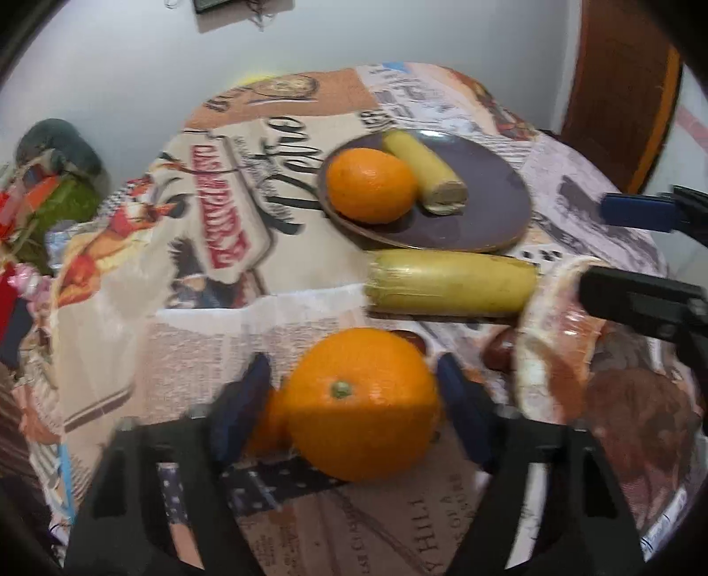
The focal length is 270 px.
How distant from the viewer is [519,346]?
0.367ft

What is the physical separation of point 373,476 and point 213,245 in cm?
19.9

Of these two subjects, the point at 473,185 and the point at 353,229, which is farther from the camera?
the point at 473,185

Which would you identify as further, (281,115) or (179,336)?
(281,115)

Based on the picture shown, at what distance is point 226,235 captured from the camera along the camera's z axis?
0.688ft

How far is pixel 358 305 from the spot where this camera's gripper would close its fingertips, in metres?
0.04

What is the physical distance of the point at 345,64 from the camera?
0.96 meters

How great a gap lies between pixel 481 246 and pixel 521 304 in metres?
0.05

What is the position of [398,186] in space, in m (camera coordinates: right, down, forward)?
(0.029, -0.065, 0.168)

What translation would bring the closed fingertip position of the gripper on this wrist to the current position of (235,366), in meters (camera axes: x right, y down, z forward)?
(-0.071, 0.013, 0.015)

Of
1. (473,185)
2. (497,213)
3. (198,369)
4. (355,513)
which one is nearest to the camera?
(355,513)

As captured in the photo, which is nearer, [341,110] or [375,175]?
[375,175]

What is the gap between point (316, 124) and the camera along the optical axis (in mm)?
354

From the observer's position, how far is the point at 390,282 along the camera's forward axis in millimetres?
143

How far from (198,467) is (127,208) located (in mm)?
273

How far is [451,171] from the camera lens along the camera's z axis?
193mm

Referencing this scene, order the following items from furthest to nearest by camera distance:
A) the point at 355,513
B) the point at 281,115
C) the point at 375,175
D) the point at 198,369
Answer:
the point at 281,115 → the point at 375,175 → the point at 198,369 → the point at 355,513

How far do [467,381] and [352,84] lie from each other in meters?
0.54

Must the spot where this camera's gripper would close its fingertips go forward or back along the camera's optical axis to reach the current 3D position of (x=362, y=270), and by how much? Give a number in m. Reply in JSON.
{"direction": "forward", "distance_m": 0.051}

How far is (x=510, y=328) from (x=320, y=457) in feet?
0.41

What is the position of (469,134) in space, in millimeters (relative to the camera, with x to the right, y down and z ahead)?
(162, -215, 319)

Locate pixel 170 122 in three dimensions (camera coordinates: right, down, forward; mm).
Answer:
(-864, -764, 878)

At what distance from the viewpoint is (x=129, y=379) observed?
14.5 centimetres

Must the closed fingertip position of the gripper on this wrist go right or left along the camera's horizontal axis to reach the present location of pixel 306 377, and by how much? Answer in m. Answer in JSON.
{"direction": "left", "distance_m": 0.018}

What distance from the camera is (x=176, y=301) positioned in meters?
0.17

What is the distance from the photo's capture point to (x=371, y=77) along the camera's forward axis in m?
0.43

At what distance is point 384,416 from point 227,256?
0.17 m
